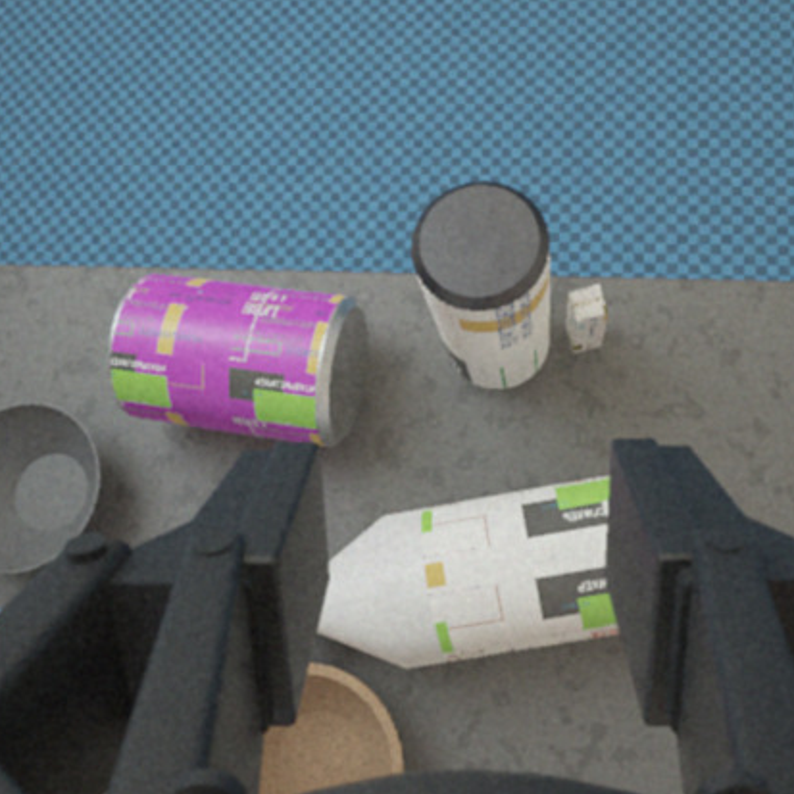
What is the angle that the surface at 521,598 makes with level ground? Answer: approx. 22 deg
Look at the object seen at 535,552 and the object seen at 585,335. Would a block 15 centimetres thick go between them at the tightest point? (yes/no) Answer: no
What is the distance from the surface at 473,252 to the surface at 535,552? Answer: approx. 13 centimetres
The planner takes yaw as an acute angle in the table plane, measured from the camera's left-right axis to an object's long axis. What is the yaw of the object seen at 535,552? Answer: approx. 9 deg
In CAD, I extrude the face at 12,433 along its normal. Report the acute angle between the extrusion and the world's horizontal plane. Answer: approx. 37 deg
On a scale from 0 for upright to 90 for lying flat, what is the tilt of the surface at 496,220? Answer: approx. 90 deg
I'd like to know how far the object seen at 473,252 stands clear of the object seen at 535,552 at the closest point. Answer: approx. 6 centimetres
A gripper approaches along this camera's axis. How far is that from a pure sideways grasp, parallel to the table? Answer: approx. 74 deg
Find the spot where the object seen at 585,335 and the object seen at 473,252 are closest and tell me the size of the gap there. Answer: approx. 1 centimetre
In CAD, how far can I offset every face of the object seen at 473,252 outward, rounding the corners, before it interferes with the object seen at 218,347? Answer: approx. 4 centimetres
